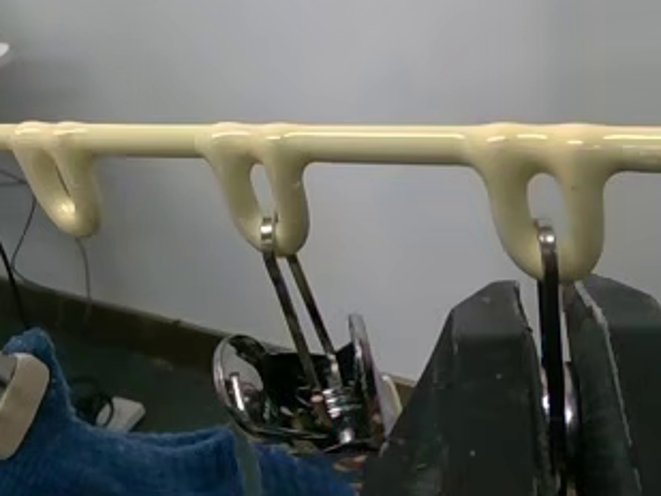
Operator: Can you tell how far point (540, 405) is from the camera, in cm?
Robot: It's roughly 7.0 centimetres from the lens.
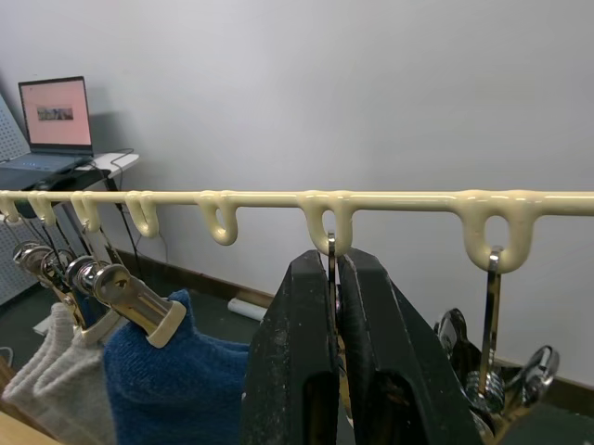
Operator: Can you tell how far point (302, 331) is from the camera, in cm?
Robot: It's roughly 6.5 centimetres from the lens.
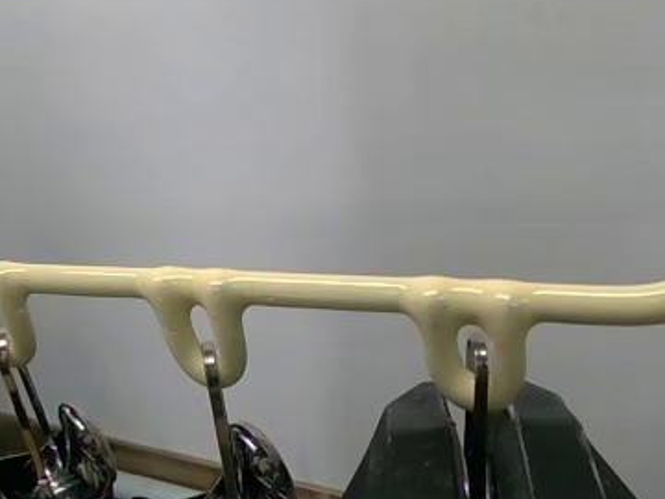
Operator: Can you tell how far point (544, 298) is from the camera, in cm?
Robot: It's roughly 8.4 centimetres from the lens.
